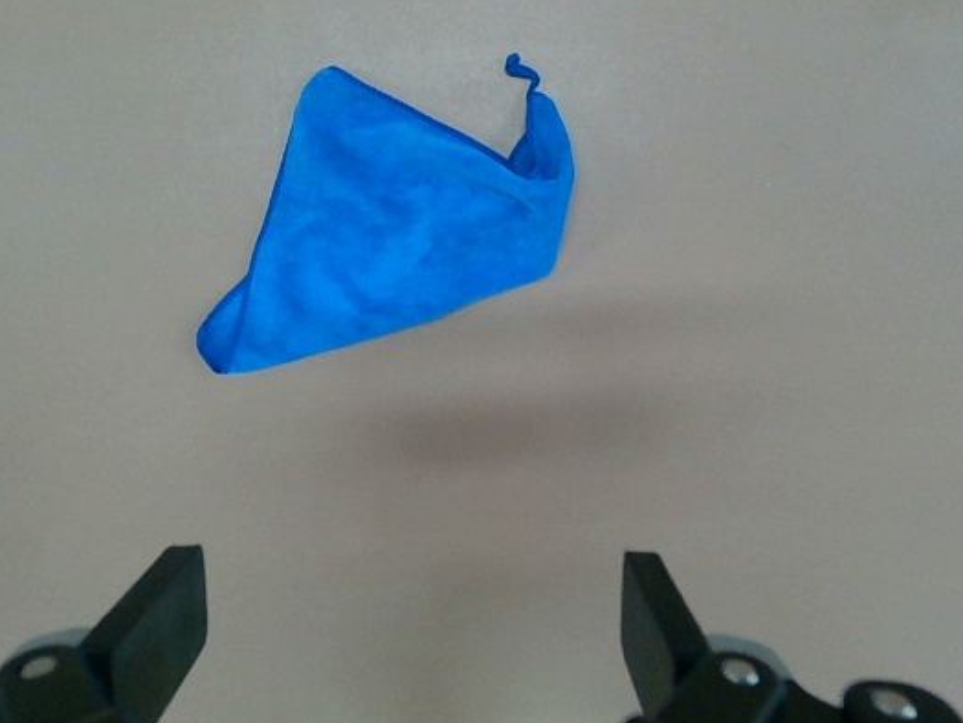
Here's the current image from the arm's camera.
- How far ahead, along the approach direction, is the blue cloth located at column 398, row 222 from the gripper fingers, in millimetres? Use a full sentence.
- In the pointing direction, the distance still to close between the jaws and the blue cloth located at column 398, row 222 is 373 millimeters.
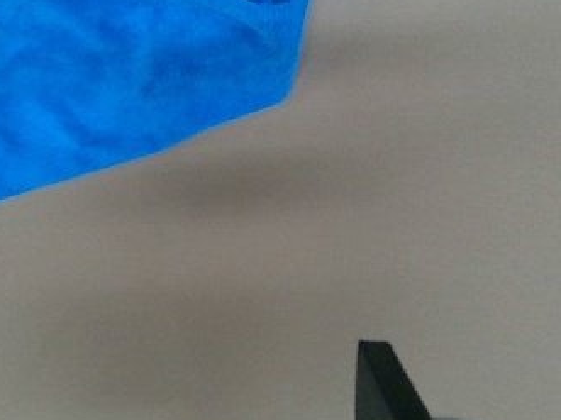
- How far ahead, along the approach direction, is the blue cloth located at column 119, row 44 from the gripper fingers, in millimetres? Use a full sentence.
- In the pointing direction, the distance still to close between the jaws and the blue cloth located at column 119, row 44 is 288 millimeters.
